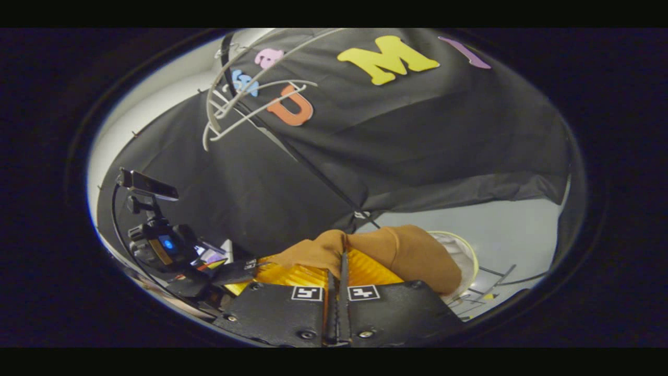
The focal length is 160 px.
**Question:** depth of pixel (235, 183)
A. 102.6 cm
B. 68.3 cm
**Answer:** A

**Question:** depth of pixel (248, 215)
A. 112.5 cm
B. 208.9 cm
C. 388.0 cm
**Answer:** A

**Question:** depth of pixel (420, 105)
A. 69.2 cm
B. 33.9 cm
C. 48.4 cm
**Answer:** C

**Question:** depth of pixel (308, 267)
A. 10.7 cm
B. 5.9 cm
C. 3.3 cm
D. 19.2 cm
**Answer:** A

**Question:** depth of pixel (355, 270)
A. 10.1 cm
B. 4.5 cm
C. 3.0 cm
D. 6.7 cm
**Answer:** A

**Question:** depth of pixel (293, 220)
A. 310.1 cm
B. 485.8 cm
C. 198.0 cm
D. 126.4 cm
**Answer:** D

